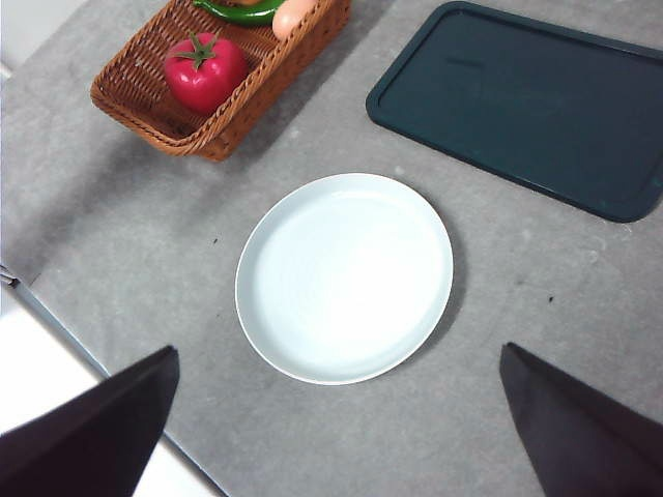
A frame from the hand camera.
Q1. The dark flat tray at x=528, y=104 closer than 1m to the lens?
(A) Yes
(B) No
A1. A

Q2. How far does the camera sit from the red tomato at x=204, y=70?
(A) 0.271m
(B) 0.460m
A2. B

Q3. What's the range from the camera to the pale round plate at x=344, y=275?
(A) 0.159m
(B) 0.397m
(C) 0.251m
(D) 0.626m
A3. B

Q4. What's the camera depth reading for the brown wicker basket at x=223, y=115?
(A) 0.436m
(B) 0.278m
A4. A

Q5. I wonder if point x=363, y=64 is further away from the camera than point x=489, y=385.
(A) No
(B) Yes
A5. B

